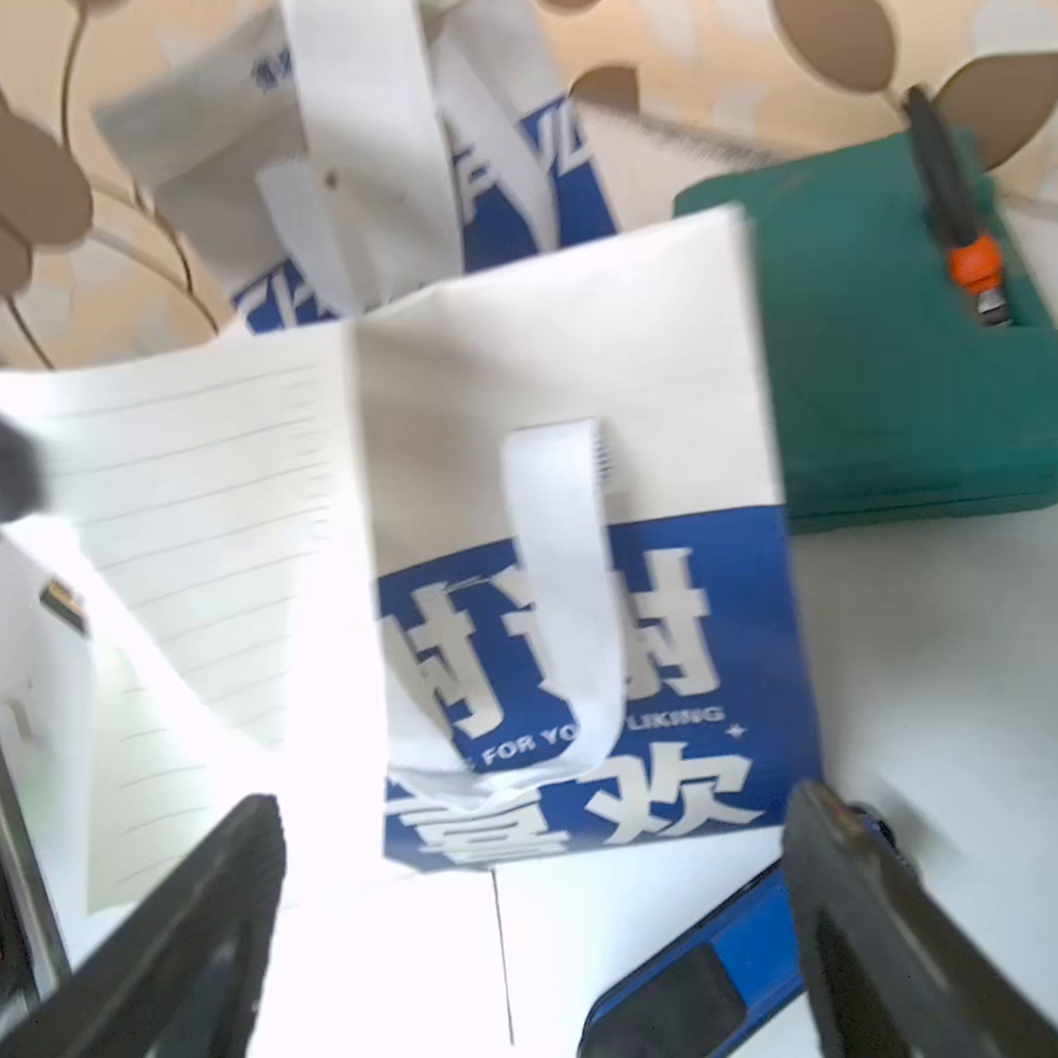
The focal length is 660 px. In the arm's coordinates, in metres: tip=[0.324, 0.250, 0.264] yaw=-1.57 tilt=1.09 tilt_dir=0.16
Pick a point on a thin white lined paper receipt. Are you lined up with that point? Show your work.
Thin white lined paper receipt: at (195, 492)
Spot straight below the gripper: (682, 914)
Gap right in the image ≈ -0.061 m
Gap up in the image ≈ 0.054 m
Image right, in the arm's axes = (cos(yaw), sin(yaw)) = (cos(-1.57), sin(-1.57)) = (0.001, -1.000)
Image up, in the arm's axes = (-sin(yaw), cos(yaw)) = (1.000, 0.001)
Move = gap right · image right + gap up · image up = -0.061 · (0.001, -1.000) + 0.054 · (1.000, 0.001) = (0.054, 0.061) m
Target = tip + move = (0.324, 0.250) + (0.054, 0.061) = (0.378, 0.311) m
Distance to move = √(0.054² + 0.061²) = 0.081 m
Lined up (within 0.02 m)? 0.081 ≥ 0.02, so no
